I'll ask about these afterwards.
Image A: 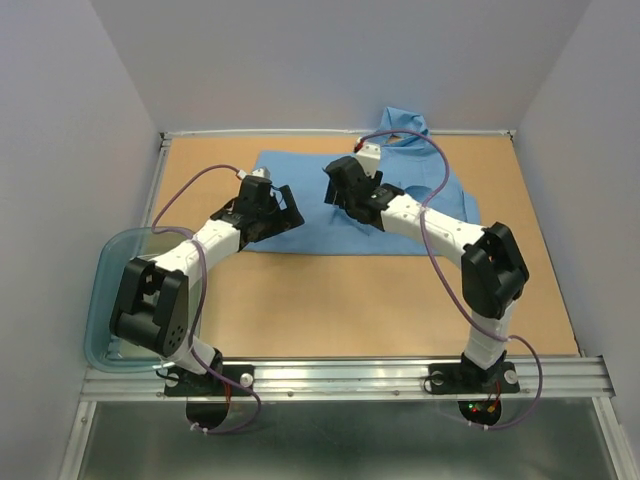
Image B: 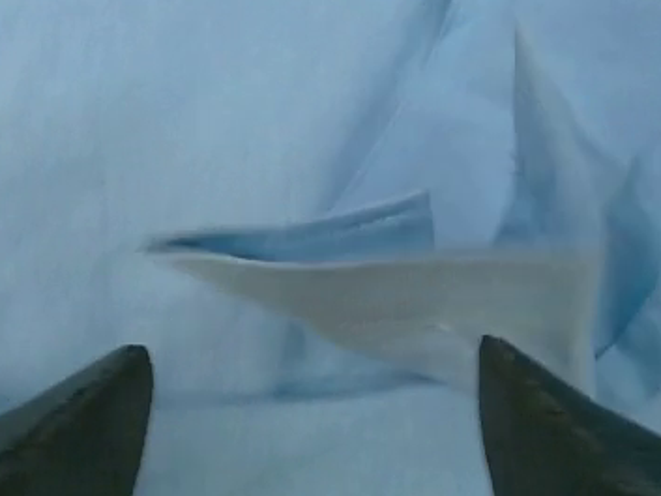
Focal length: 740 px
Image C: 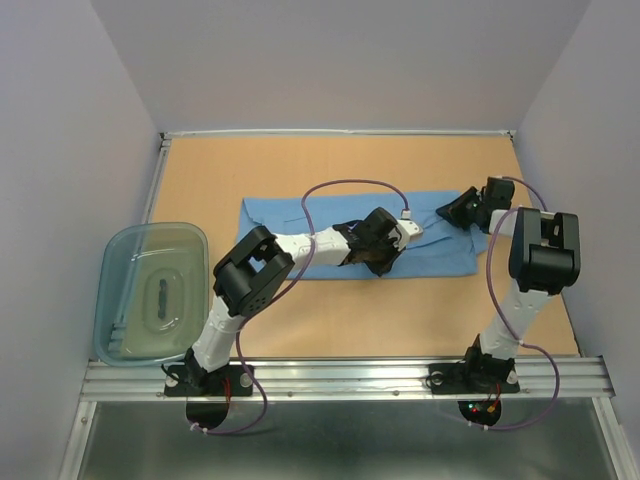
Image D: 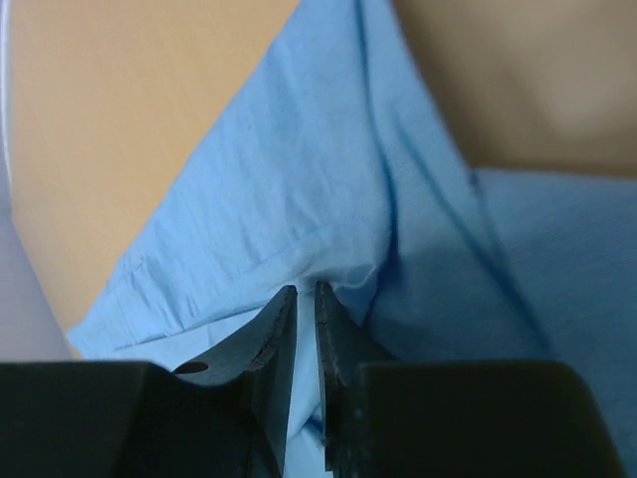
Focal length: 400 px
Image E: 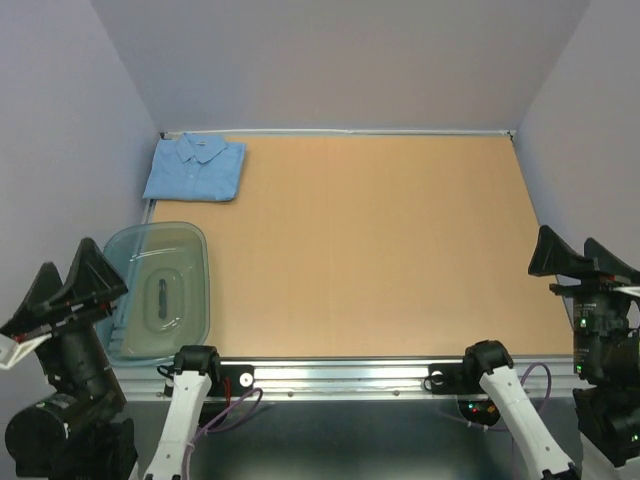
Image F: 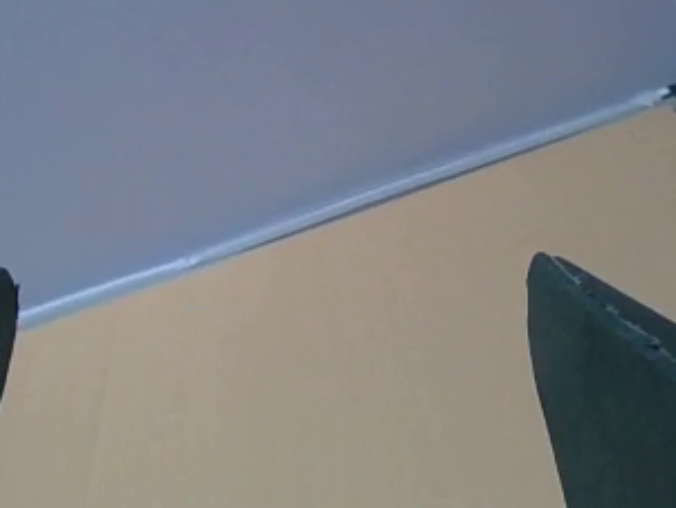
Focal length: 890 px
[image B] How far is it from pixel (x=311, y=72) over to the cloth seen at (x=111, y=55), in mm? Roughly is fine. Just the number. 86
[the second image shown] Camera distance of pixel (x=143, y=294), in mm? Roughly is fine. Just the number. 291
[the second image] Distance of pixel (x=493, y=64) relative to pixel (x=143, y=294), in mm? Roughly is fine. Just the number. 160
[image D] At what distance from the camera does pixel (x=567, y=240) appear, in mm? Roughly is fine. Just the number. 77
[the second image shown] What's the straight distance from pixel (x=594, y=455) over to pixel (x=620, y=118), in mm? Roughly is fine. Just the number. 202
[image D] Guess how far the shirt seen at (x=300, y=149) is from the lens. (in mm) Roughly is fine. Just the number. 127
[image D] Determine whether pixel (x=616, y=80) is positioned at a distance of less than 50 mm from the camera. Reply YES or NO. NO
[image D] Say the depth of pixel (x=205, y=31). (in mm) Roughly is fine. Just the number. 148
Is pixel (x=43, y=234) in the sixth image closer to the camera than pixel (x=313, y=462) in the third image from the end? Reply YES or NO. NO
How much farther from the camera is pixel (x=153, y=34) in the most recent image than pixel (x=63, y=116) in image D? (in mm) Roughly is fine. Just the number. 510
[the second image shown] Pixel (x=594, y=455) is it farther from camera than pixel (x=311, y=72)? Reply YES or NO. NO
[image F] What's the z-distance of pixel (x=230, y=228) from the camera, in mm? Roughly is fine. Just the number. 950
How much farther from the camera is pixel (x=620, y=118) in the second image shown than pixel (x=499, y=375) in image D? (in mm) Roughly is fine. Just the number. 229
